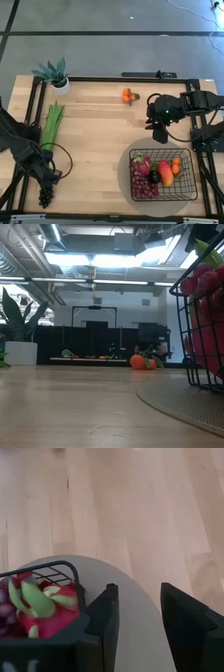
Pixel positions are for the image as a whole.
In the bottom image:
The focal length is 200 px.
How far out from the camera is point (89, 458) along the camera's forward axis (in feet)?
1.409

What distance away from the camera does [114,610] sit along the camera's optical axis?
0.255 feet

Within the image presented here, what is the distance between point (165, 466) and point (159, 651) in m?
0.342

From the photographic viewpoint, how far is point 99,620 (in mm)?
65

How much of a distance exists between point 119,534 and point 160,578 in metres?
0.112

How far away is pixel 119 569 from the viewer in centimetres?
36.0

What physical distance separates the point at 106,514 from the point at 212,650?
1.170ft

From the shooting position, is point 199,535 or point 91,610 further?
point 199,535

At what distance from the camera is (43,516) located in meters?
0.415

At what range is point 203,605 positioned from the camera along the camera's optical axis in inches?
2.97

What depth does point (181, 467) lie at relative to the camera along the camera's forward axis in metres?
0.387

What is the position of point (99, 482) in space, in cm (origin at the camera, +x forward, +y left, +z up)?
(41.2, 2.6, 16.0)

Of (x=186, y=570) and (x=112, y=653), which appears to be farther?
(x=186, y=570)

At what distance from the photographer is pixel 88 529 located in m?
0.390

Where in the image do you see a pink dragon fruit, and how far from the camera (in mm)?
[42,606], 213 mm

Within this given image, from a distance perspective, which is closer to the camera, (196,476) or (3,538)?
(196,476)

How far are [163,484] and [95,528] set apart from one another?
0.514 ft

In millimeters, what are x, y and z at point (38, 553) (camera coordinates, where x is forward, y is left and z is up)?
(398, 144, 13)
